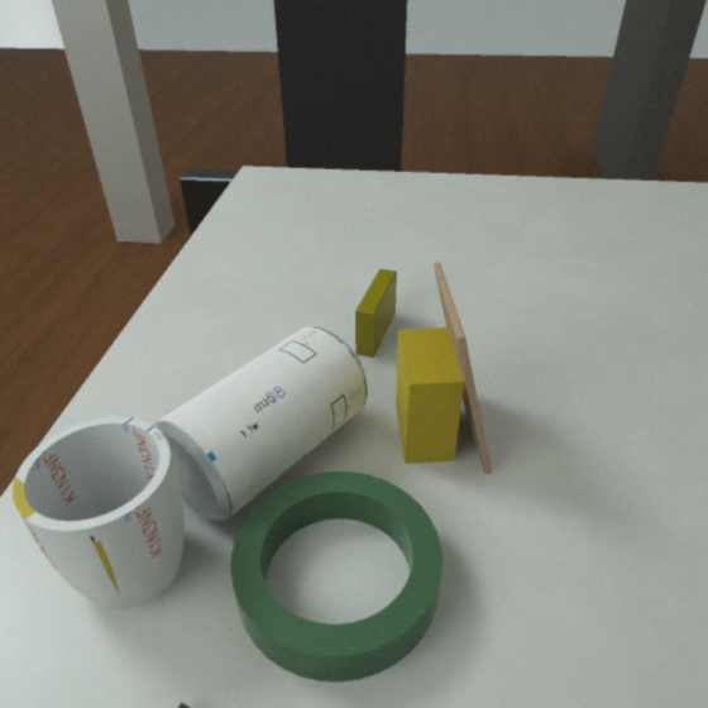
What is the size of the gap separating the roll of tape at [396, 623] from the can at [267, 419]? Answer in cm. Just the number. 0.7
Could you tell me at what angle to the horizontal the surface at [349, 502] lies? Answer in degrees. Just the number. 90
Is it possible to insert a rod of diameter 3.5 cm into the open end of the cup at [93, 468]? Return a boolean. True
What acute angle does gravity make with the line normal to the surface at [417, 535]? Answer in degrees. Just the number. 1
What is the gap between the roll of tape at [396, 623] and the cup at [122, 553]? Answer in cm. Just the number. 2.7
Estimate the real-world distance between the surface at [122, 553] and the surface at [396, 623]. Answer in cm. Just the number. 12.7
